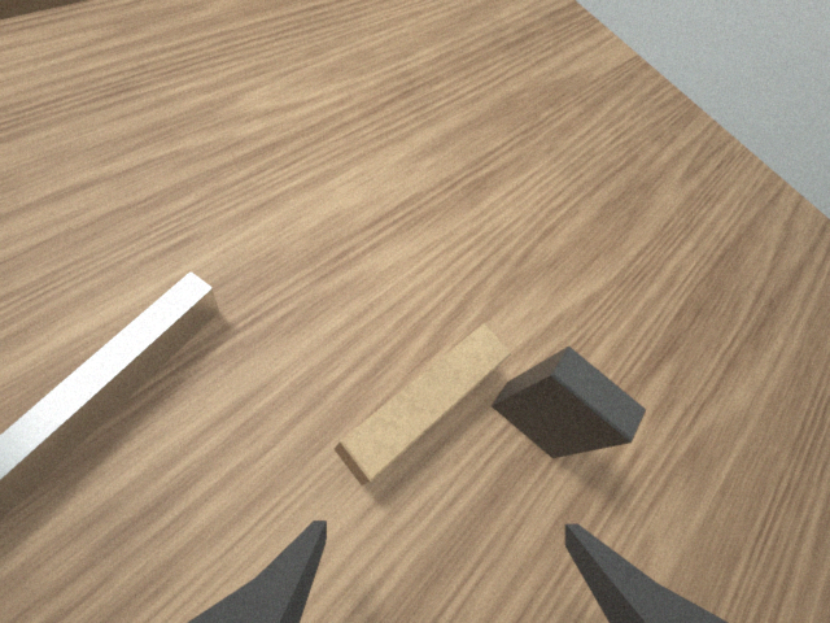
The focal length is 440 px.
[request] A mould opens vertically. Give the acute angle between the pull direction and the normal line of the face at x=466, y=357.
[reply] 0 deg.
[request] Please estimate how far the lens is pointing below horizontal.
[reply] 61 deg.
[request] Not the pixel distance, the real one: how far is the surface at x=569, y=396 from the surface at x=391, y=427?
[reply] 0.062 m.
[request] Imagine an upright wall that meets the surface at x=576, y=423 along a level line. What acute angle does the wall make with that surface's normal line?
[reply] 90 deg.
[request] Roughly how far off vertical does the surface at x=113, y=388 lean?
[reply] 0 deg.
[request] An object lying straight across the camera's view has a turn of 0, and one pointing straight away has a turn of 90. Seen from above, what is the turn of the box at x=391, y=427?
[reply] 42 deg.
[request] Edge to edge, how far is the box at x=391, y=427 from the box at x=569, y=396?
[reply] 0.009 m.
